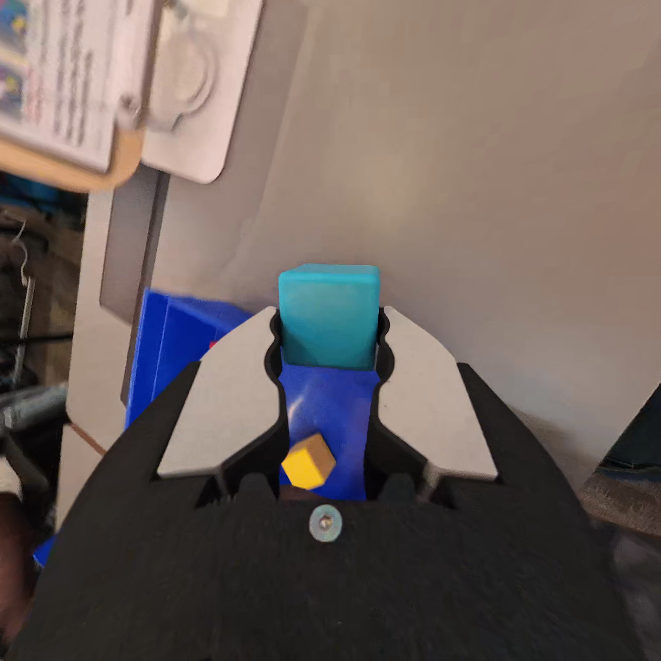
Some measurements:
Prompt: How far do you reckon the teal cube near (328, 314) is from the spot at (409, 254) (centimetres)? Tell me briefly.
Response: Roughly 19.9 cm in a straight line.

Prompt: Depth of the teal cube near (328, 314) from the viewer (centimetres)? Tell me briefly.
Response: About 11.3 cm from the camera.

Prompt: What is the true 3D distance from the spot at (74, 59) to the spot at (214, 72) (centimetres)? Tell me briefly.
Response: Close to 17.5 cm.

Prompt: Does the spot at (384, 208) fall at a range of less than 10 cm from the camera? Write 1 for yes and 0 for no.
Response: 0

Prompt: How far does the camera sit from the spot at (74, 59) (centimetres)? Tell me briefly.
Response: It's roughly 20.8 cm from the lens.

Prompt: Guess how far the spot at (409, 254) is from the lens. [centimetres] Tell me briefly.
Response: Around 28.0 cm.

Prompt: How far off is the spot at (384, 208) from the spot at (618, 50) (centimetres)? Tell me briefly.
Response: 19.5 cm

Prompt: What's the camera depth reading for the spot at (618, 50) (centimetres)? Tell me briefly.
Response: Looks like 20.6 cm.

